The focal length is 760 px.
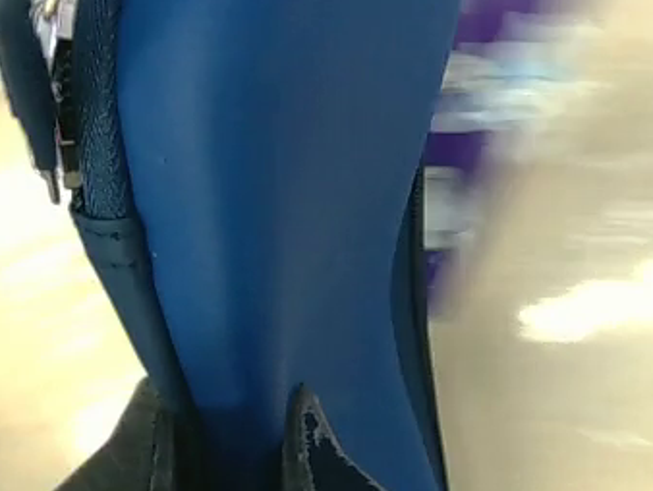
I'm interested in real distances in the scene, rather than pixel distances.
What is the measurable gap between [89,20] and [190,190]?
0.078ft

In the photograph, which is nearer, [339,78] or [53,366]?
[339,78]

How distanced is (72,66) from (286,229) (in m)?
0.036

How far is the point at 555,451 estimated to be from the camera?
0.245 metres

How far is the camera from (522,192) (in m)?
0.233

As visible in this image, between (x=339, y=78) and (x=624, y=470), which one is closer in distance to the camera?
(x=339, y=78)

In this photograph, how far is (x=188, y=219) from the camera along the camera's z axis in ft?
0.319

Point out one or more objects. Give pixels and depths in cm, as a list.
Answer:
- dark-blue pencil case (286, 126): 10.5 cm

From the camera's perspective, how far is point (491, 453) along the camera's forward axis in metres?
0.248

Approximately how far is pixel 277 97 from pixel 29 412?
8.51 inches

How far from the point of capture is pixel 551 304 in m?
0.238

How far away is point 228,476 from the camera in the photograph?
10.6cm

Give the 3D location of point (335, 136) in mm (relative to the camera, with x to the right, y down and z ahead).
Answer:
(1, -16, 117)

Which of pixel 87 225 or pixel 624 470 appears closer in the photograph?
pixel 87 225

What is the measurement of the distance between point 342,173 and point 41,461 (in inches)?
8.30

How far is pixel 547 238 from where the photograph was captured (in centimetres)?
23.4

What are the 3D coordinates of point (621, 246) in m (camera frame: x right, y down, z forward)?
(0.085, 0.001, 0.232)

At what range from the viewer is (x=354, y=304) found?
5.45 inches
